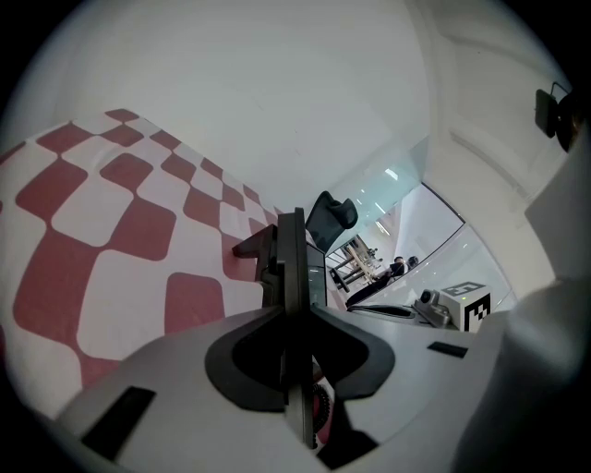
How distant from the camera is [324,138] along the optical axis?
89.4cm

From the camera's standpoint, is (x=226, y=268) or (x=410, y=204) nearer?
(x=226, y=268)

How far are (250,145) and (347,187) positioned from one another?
3.280 feet

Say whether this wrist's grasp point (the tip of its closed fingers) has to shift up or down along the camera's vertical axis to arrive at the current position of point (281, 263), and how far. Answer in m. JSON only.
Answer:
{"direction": "up", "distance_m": 0.033}

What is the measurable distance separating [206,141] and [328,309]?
1020mm

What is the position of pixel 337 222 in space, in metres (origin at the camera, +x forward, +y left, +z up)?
(1.157, -0.365, 0.130)

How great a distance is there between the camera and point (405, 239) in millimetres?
3279

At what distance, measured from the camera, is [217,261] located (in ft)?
0.58

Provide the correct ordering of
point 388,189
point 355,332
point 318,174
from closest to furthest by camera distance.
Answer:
point 355,332 → point 318,174 → point 388,189

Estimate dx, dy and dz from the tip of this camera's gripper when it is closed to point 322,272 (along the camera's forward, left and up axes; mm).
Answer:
(105, -36, -2)

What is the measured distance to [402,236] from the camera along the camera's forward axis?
3.35m

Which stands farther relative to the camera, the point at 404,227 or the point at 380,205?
the point at 404,227

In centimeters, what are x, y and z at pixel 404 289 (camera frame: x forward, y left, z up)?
(156.9, -152.0, -72.2)

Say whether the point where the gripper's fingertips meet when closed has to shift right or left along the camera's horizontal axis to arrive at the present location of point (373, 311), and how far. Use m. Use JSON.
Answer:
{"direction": "right", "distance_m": 0.092}

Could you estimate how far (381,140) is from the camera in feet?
3.31

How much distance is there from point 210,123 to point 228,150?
0.20 meters

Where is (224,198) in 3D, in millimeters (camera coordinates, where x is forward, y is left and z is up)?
(287, 155, 88)

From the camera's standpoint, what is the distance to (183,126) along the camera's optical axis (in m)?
0.54

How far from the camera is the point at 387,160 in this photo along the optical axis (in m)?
1.19

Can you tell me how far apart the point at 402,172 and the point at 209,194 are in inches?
78.61

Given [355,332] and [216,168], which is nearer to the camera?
[355,332]

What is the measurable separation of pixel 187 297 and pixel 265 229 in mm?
114

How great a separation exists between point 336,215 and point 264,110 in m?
0.87

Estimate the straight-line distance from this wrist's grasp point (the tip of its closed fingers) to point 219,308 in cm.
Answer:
10.2

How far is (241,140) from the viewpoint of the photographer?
0.74 m

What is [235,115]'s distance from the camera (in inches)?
24.34

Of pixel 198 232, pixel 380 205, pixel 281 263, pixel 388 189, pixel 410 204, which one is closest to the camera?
pixel 281 263
